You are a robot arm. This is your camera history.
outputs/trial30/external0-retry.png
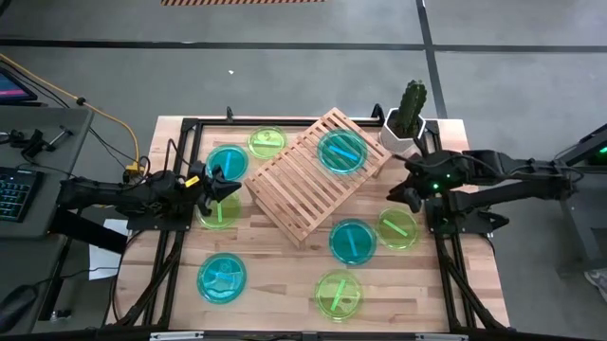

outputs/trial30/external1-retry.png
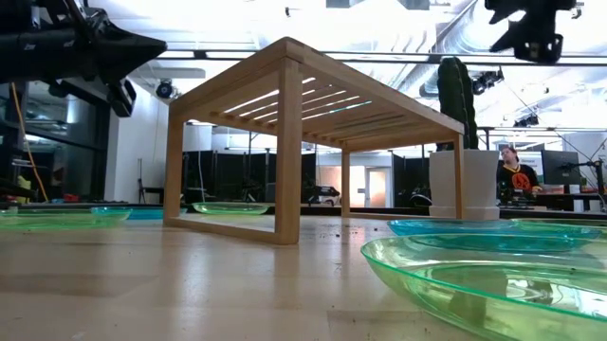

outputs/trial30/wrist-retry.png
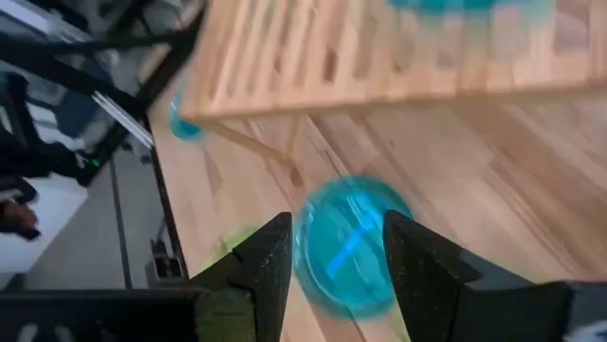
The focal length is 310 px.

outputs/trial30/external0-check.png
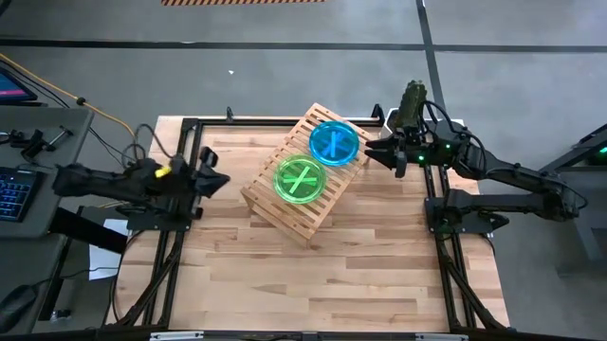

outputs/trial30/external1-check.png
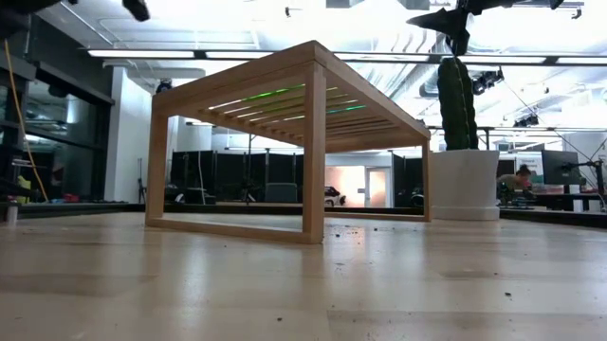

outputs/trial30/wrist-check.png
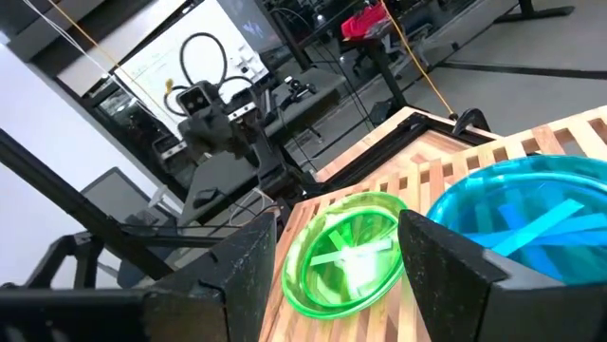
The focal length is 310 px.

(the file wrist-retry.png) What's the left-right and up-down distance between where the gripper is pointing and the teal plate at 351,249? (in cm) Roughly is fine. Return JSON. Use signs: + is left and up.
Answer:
{"left_cm": -4, "up_cm": -15}
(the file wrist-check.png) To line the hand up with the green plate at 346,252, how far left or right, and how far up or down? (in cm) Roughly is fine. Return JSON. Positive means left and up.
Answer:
{"left_cm": -3, "up_cm": -15}
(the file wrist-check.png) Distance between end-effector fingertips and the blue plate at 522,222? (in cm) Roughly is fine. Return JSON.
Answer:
{"answer_cm": 21}
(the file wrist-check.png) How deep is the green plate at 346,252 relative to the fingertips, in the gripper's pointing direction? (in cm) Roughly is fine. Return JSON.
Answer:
{"answer_cm": 20}
